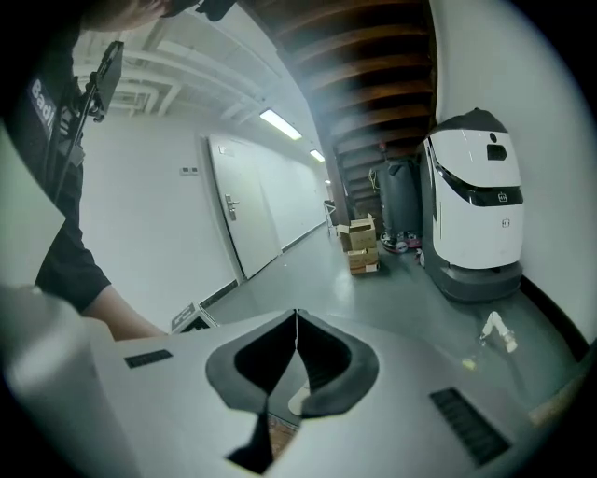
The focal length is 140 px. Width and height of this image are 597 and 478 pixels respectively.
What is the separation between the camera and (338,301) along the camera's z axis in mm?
998

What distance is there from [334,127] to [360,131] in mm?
298

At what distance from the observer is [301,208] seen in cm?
340.5

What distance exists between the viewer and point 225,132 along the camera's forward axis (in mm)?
1593

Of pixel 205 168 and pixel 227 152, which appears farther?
pixel 227 152

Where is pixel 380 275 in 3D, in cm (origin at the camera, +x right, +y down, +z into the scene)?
(71.9, 31.8, 113.9)

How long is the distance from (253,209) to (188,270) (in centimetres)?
118.9

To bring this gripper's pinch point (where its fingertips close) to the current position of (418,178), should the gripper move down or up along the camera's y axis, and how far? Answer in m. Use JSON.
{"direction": "up", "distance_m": 0.689}

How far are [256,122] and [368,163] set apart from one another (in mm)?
2098

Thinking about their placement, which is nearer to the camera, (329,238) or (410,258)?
(410,258)

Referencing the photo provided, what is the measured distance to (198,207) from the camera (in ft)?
4.32

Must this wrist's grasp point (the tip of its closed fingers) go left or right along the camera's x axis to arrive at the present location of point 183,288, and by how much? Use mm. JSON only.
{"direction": "left", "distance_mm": 1123}

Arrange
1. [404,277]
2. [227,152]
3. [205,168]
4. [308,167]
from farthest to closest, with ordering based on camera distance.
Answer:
[308,167], [227,152], [205,168], [404,277]

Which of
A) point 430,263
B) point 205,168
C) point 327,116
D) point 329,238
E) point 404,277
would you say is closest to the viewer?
point 430,263

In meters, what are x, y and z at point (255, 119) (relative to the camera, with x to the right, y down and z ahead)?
(-0.782, -2.133, 2.002)

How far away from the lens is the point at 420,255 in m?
1.06

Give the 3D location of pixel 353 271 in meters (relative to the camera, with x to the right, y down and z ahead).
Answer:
(0.517, 0.299, 1.292)

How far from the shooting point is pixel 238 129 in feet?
5.90

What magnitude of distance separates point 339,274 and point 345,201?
3.002ft

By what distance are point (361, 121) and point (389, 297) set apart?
1.67 metres

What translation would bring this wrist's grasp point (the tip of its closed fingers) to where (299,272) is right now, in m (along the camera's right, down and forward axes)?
(0.015, 0.330, 1.554)

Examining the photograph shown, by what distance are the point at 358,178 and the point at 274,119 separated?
61.09 inches

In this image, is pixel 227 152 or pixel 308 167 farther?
pixel 308 167

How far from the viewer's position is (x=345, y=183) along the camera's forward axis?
6.838 ft

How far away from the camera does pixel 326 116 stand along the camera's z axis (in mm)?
1152

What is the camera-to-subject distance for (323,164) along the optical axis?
4.62m

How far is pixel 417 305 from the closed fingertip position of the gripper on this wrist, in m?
1.01
